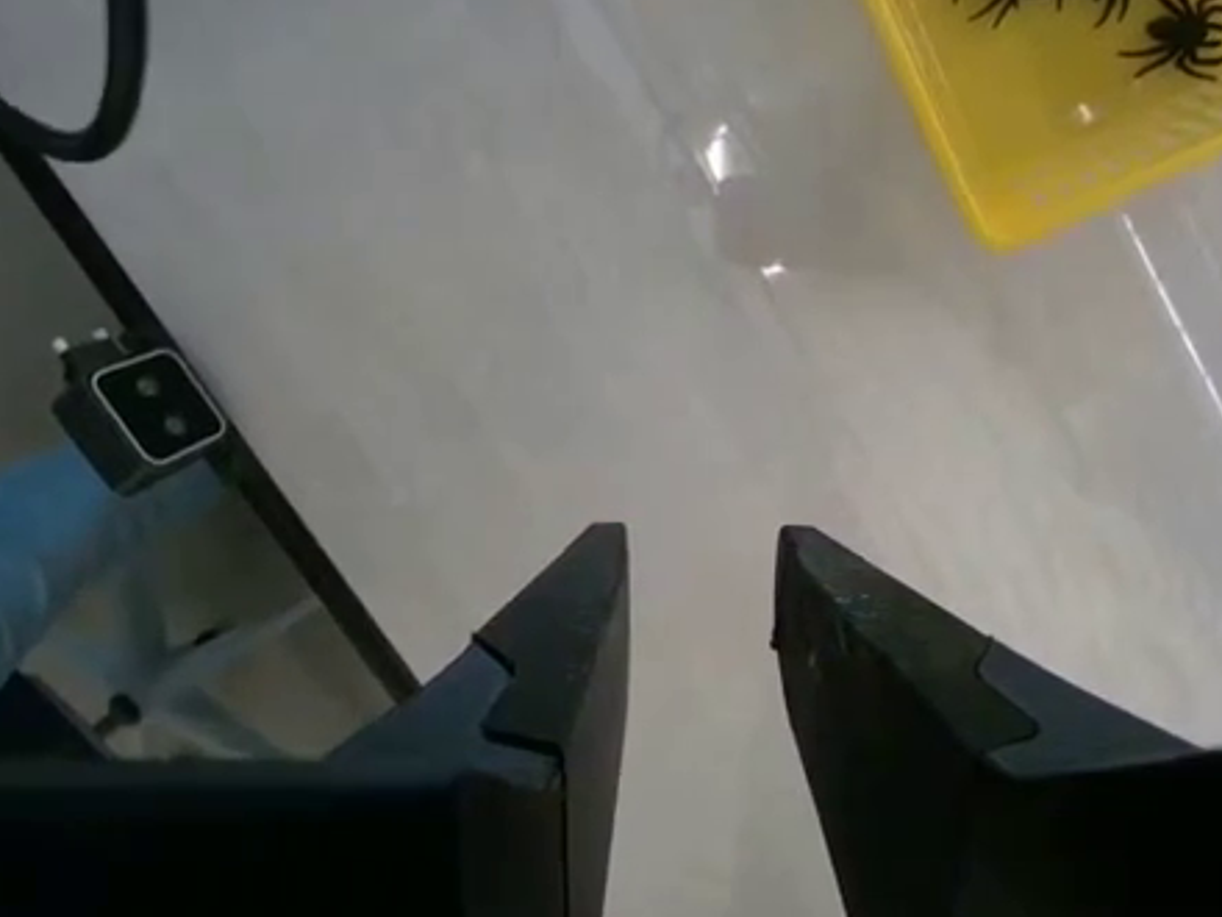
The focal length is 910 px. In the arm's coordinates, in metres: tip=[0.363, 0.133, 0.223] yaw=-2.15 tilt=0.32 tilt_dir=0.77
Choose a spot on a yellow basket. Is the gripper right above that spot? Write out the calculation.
Yellow basket: pixel (1059, 134)
Going straight down, the gripper lands at: (863, 301)
Offset right in the image ≈ 0.056 m
Offset up in the image ≈ 0.055 m
Image right, in the arm's axes = (cos(yaw), sin(yaw)) = (cos(-2.15), sin(-2.15)) = (-0.547, -0.837)
Image up, in the arm's axes = (-sin(yaw), cos(yaw)) = (0.837, -0.547)
Move = offset right × image right + offset up × image up = 0.056 × (-0.547, -0.837) + 0.055 × (0.837, -0.547) = (0.015, -0.077) m
Target = tip + move = (0.363, 0.133) + (0.015, -0.077) = (0.378, 0.056) m
Length of the move = √(0.015² + (-0.077)²) = 0.078 m
Lined up (within 0.02 m)? 0.078 ≥ 0.02, so no
